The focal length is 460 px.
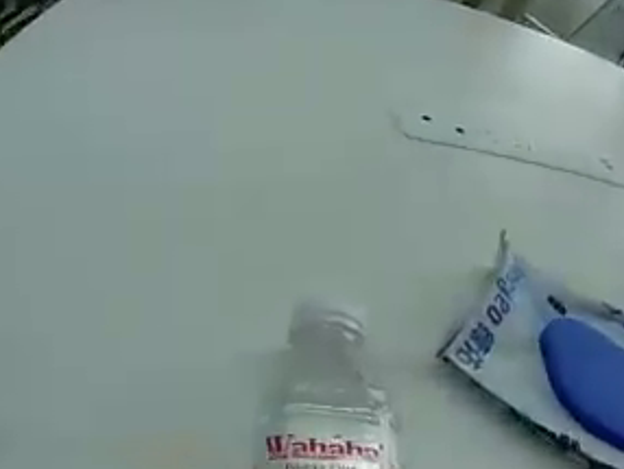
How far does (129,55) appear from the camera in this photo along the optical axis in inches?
16.34

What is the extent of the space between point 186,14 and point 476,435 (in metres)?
0.548

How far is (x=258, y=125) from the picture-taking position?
35.1 cm

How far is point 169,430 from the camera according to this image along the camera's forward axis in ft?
0.582

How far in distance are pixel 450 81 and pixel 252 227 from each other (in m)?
0.342

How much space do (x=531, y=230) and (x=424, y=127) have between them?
0.137 meters

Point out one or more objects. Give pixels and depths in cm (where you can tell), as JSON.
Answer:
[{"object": "clear packet", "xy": [513, 341]}, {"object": "wide white table", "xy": [101, 203], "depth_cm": 26.6}]

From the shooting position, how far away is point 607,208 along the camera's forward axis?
0.371 metres

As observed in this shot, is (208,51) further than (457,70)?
No

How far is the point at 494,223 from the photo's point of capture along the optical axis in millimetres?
315

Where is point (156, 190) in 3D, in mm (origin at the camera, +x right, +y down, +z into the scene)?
(-100, -29, 280)

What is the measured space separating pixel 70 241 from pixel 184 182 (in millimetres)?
83

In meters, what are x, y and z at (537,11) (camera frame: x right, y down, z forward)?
(1.547, -1.709, 2.827)

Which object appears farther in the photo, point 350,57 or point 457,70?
point 457,70

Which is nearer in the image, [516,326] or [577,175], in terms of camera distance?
[516,326]

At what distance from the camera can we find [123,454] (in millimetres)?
166

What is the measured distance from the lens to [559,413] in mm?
197

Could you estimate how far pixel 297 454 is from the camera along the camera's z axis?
12.8cm
